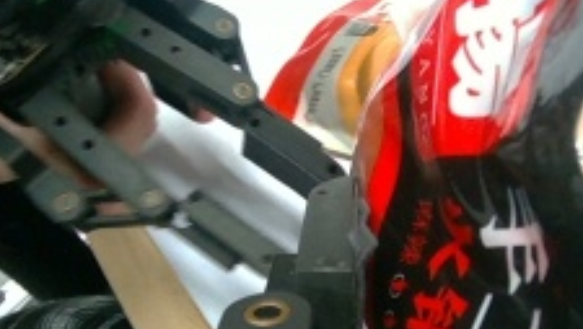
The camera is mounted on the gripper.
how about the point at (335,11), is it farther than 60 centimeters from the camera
no
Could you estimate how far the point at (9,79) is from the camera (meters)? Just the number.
0.174
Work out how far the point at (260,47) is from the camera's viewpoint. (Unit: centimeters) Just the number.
30.4
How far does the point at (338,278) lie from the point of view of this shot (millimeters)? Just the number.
83
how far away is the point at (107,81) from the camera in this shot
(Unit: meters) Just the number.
0.218
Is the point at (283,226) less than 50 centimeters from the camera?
yes
